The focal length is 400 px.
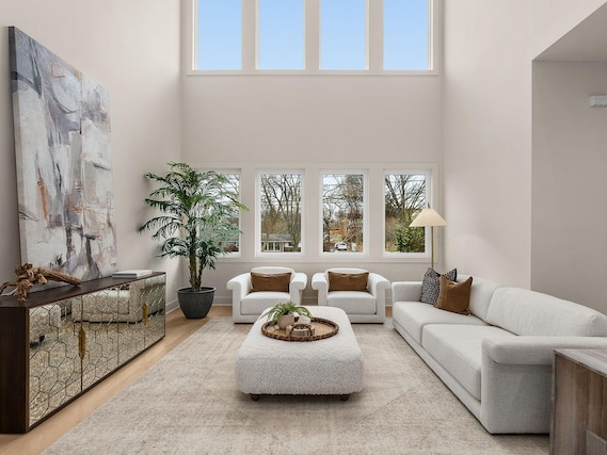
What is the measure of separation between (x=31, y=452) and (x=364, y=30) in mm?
6940

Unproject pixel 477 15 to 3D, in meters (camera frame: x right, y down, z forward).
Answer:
(2.22, -2.71, 5.12)

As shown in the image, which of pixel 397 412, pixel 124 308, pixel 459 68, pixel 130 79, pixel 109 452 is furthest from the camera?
pixel 459 68

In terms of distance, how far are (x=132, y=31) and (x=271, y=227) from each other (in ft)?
11.2

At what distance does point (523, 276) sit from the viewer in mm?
3982

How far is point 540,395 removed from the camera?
94.4 inches

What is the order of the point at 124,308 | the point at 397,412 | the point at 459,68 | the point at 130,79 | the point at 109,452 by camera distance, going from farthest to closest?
the point at 459,68 > the point at 130,79 > the point at 124,308 > the point at 397,412 > the point at 109,452

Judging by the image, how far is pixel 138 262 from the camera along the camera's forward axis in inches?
202

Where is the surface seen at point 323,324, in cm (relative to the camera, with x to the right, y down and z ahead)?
(18, 87, 360)

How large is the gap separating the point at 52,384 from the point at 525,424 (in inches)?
118

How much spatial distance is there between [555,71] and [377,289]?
122 inches

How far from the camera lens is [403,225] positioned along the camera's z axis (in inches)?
265

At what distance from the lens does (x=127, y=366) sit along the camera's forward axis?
3.67 m

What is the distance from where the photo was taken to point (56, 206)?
10.9 feet

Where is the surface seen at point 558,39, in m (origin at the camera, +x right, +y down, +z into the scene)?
(2.15, -1.58, 3.38)

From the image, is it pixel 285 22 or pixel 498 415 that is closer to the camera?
pixel 498 415

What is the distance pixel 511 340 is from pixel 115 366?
310 cm

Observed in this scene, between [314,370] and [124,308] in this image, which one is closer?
[314,370]

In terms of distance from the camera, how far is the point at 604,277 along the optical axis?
3.80 metres

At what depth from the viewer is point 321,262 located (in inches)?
260

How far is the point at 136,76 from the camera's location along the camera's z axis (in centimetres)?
508

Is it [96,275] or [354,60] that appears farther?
[354,60]

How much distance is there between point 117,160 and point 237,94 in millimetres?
2693
